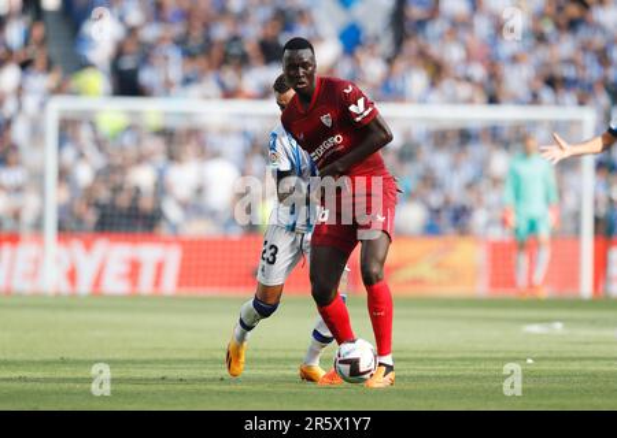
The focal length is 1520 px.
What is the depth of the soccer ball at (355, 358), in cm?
1068.8
